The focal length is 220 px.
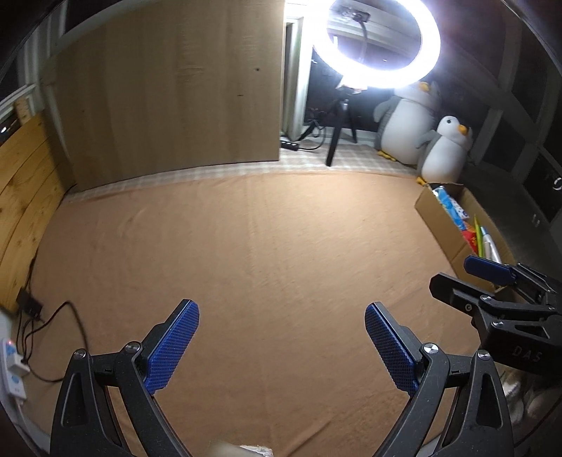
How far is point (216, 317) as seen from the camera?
248 mm

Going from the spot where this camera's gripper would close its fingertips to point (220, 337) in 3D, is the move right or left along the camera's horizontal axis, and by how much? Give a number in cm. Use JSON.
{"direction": "left", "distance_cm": 7.4}

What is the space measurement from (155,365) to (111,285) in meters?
0.289

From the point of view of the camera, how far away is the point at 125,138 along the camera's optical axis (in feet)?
1.158

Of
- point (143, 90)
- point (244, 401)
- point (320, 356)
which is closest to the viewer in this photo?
point (244, 401)

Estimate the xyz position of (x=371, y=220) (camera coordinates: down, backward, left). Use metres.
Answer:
(-0.036, -0.371, -0.163)

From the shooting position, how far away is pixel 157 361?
0.211 feet

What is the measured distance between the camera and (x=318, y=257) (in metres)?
0.315

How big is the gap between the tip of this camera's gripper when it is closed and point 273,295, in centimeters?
14.9

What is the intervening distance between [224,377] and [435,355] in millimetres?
220

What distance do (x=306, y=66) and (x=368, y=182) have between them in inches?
12.53

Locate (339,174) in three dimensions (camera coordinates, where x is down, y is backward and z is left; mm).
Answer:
(-146, -452, -126)

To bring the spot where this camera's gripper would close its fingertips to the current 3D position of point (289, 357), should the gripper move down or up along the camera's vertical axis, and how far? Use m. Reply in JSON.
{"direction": "down", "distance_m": 0.101}

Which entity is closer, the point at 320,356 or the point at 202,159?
the point at 320,356

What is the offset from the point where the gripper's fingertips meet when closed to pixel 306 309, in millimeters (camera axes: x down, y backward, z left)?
(53, -134, -30)

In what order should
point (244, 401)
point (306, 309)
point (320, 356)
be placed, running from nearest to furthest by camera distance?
point (244, 401)
point (320, 356)
point (306, 309)

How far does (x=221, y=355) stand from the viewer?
0.220 m

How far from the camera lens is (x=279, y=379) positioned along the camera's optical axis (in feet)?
0.683

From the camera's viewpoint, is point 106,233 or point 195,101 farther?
point 195,101

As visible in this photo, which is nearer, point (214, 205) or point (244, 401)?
point (244, 401)

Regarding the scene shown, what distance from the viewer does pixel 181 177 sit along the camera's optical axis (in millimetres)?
420

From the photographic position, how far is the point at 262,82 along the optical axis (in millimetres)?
349

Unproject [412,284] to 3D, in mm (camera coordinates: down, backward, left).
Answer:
(70, -293, -207)

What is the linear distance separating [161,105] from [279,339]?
18.71 inches

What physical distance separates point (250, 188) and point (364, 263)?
0.807ft

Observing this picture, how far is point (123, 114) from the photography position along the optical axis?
315mm

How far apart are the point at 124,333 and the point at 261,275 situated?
21.4 centimetres
